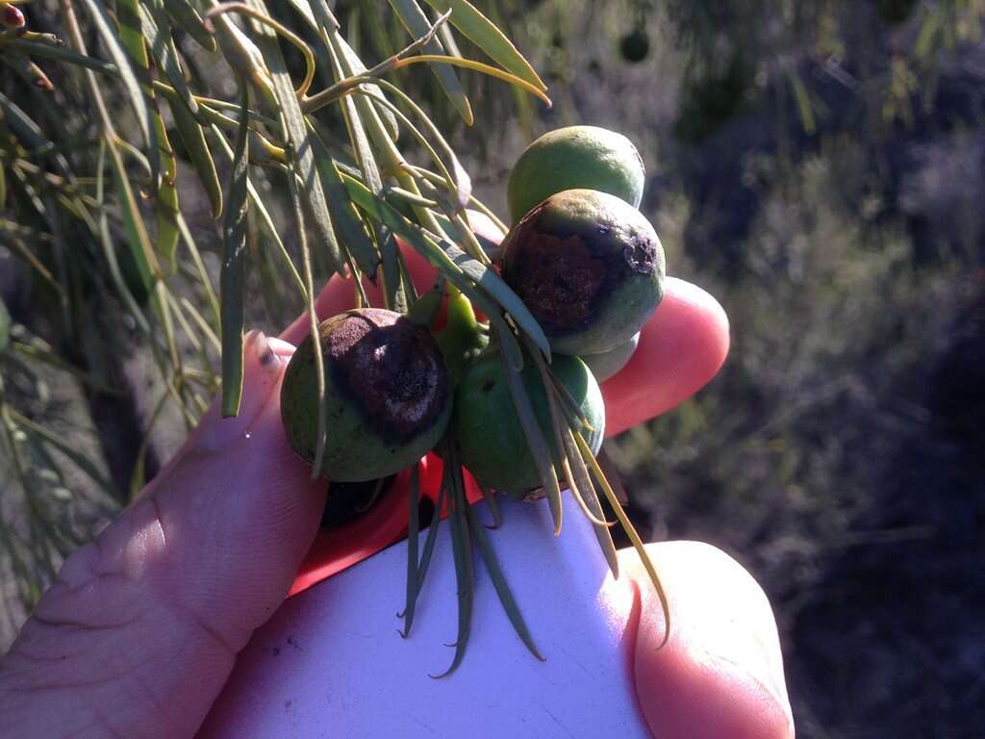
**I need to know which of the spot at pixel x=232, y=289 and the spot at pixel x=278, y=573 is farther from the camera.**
The spot at pixel x=278, y=573

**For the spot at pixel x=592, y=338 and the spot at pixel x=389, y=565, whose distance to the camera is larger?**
The spot at pixel x=389, y=565

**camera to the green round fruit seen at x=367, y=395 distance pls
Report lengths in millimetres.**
184 mm

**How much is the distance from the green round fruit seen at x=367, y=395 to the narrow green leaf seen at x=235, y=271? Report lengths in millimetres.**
27 mm

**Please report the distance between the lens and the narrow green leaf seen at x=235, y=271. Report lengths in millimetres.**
167 mm

